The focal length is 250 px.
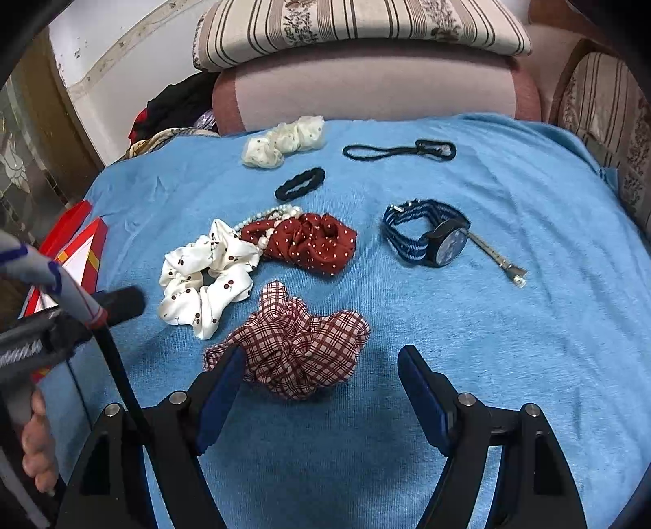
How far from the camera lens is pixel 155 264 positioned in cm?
23.6

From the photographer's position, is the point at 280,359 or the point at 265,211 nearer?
the point at 280,359

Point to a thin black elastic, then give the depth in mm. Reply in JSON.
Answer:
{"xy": [399, 150], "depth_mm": 285}

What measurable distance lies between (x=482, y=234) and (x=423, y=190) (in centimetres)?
7.9

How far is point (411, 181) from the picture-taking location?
24.5cm

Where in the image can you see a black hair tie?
(300, 184)

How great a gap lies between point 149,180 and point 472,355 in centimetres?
58.0

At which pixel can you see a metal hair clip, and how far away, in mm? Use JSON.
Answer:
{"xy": [500, 260], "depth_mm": 169}

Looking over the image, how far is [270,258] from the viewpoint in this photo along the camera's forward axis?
209 mm

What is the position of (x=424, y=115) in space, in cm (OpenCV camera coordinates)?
(21.0, -33.9, 39.8)

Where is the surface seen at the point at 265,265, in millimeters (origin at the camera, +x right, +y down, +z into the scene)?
(-47, -14, 206)

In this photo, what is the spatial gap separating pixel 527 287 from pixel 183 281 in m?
0.264

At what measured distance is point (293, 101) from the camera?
42.4cm

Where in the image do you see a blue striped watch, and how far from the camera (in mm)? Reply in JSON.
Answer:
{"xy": [431, 236], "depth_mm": 163}

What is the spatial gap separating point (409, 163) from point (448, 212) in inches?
4.64

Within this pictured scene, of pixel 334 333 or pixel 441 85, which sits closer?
pixel 334 333

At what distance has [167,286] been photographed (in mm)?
165

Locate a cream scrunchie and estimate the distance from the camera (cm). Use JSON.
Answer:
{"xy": [284, 140], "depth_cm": 30.0}

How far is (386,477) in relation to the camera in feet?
0.332

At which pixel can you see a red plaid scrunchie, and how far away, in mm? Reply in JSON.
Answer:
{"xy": [296, 342], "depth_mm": 119}

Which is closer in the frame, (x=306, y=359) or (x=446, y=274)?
(x=306, y=359)

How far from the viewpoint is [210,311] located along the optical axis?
0.158m

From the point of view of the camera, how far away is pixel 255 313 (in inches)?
5.65
